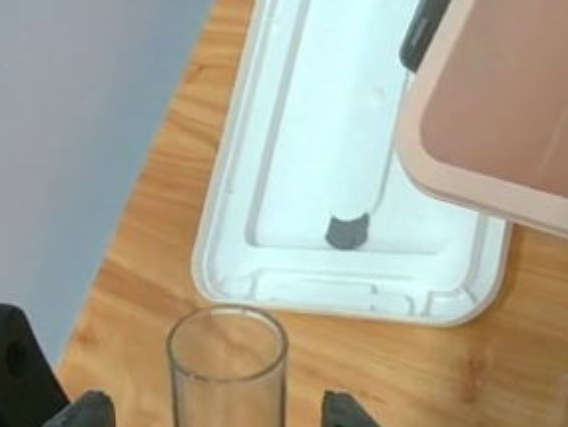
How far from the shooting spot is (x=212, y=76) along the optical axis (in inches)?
26.27

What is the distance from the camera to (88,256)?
28.16 inches

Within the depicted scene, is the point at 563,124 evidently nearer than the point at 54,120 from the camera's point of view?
Yes

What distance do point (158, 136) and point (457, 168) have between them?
1.231ft

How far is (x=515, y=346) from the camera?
1.494 feet

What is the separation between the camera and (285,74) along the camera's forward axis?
2.028 feet

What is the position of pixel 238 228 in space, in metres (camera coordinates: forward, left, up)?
(0.588, 0.031, -0.011)

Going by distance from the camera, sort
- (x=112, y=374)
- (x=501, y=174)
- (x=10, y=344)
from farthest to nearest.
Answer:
(x=112, y=374) → (x=501, y=174) → (x=10, y=344)

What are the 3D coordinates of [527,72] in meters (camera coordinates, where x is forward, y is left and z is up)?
(0.408, -0.112, 0.064)

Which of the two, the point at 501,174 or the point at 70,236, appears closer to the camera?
the point at 501,174

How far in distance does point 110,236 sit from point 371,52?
28.0cm

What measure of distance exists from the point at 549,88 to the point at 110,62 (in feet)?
1.259

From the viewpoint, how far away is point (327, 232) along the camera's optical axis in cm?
54.8

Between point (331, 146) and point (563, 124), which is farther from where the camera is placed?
point (331, 146)

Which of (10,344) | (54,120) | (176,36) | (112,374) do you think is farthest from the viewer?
(176,36)

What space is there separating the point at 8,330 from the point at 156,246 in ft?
1.550

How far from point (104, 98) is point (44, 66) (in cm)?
6.1

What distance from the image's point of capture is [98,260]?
2.372 feet

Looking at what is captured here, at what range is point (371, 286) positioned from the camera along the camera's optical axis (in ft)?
1.688

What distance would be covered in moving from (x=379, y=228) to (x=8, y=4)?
31.2cm

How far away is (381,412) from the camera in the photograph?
48.5 centimetres

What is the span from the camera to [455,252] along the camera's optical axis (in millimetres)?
489

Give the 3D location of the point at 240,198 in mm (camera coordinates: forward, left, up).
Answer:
(596, 30, 9)
